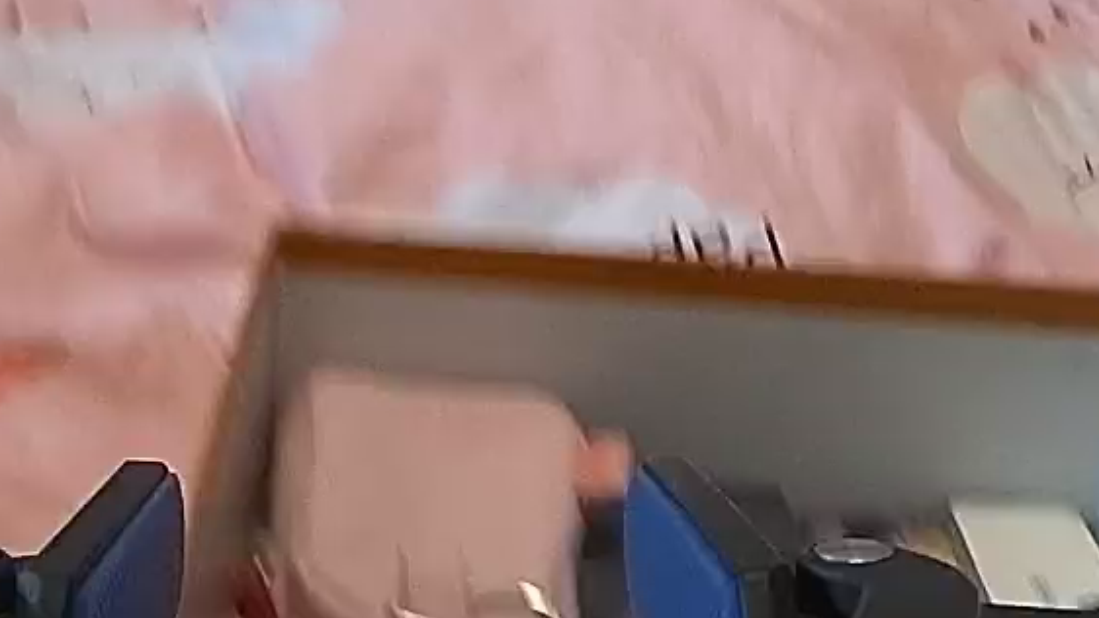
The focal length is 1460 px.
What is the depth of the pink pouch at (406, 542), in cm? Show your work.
Actual span ≈ 8.4 cm
Edges: (267, 531), (579, 557)
Span in the image = √((579 − 267)² + (557 − 531)²) = 313 px
Depth = focal length × actual span / span in the image = 1460 × 8.4 / 313 = 39.2 cm
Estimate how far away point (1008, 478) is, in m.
0.46
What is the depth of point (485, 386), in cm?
44.5
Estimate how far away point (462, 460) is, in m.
0.41
